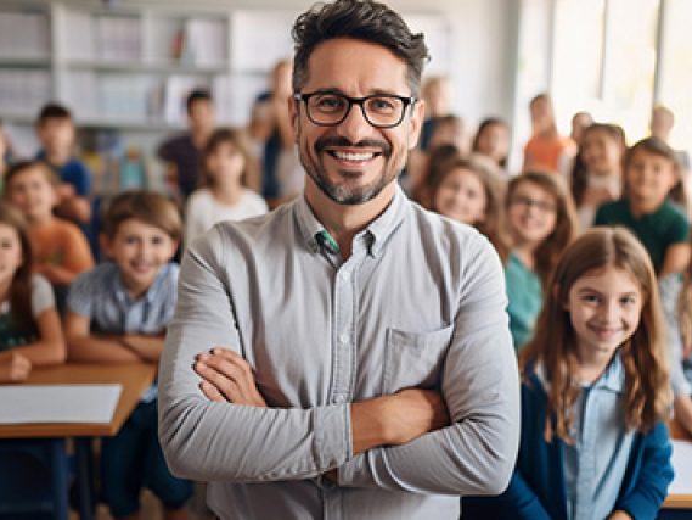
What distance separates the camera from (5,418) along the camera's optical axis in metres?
1.92

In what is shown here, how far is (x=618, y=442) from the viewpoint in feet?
5.90

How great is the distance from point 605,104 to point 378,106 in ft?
14.7

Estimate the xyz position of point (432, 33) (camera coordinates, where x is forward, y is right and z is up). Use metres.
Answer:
(6.70, 0.76, 1.99)

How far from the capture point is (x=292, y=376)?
140 cm

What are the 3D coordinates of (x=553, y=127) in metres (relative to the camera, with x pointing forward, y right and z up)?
(5.50, 1.50, 0.96)

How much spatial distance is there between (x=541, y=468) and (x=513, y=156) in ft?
17.8

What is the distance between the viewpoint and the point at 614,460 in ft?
5.88

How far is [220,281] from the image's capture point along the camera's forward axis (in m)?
1.44

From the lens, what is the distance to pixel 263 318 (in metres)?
1.42

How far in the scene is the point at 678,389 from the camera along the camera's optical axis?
2103mm

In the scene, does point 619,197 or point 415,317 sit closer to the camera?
point 415,317

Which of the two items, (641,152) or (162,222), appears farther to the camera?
(641,152)

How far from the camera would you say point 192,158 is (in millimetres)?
5265

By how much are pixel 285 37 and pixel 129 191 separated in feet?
14.0

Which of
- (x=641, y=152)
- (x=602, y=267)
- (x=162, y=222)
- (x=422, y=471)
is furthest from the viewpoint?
(x=641, y=152)

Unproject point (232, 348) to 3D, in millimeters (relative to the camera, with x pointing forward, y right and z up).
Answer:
(1404, -209, -164)

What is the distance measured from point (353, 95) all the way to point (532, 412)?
0.93 meters

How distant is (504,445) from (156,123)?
6088 millimetres

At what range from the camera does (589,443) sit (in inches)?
70.6

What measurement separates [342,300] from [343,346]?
87 mm

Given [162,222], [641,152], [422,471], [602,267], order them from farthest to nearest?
[641,152] > [162,222] > [602,267] > [422,471]

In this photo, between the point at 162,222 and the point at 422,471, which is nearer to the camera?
the point at 422,471
